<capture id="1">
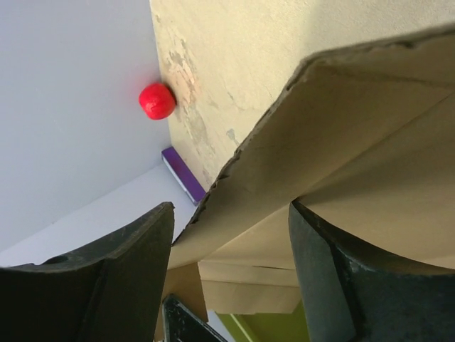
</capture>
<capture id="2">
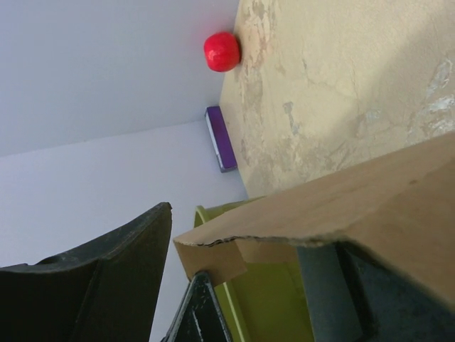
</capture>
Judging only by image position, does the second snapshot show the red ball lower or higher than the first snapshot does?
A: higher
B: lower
A
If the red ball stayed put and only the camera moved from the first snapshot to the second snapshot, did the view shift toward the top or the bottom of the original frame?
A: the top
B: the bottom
B
